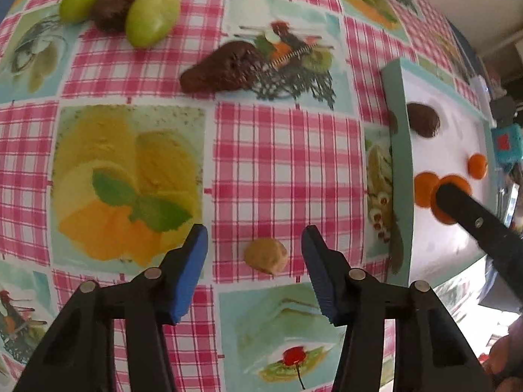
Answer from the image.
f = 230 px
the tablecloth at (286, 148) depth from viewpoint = 16.3cm
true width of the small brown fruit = 2.7cm
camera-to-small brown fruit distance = 12.9cm
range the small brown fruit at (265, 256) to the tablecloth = 7.6cm
